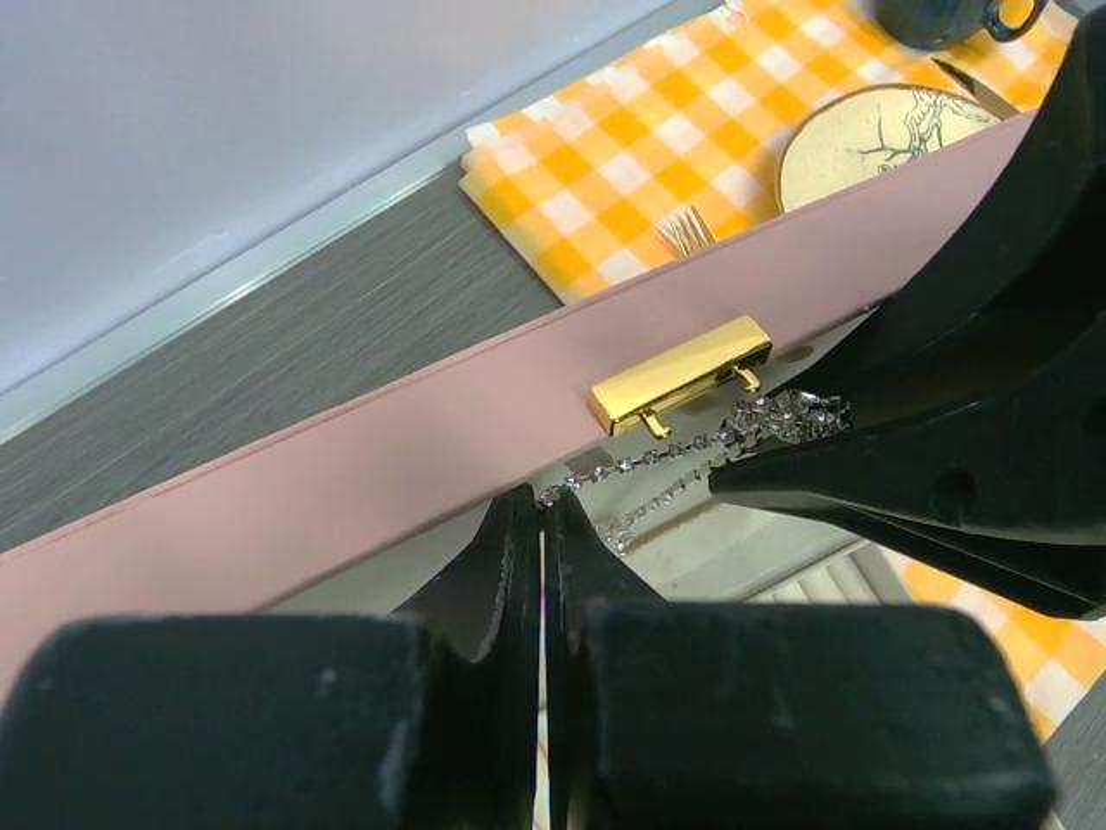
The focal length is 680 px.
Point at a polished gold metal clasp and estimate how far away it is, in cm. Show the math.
Pixel: (728, 353)
Endpoints: (603, 425), (769, 342)
Size in the image = sqrt((769 - 603)**2 + (425 - 342)**2) = 186 px
Real size ~ 3.3 cm
Depth = focal length * real size / size in the image = 680 * 3.3 / 186 = 12.1 cm
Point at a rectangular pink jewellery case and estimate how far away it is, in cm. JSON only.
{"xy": [247, 528], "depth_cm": 11.1}
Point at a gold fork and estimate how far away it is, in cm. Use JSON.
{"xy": [685, 232], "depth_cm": 40.8}
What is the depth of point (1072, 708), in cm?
33.2
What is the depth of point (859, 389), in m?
0.128
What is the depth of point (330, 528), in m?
0.111
